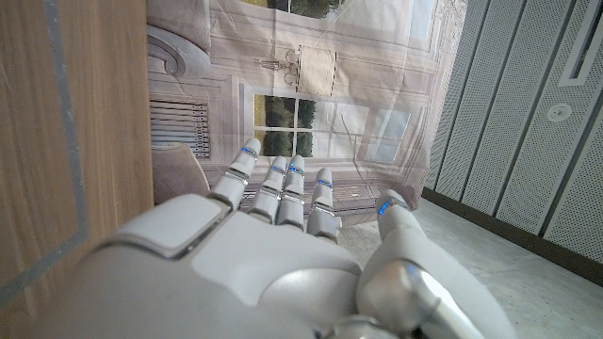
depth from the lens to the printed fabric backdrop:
64 centimetres.
